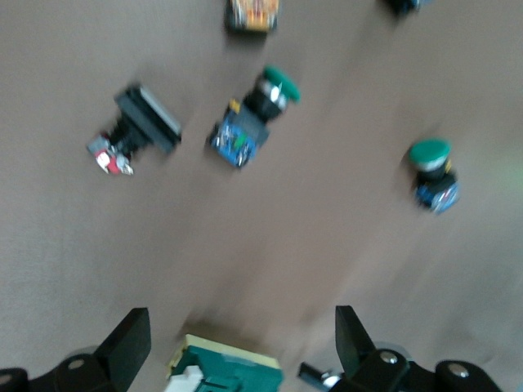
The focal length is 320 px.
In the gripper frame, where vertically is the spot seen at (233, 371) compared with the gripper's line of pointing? Offset is 130 millimeters down.
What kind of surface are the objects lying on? They are lying on a plain, smooth greyish-brown surface.
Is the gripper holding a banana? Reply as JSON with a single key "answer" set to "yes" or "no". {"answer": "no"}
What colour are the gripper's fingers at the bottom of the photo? The gripper's fingers are black.
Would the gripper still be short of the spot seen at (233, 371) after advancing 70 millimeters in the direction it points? yes
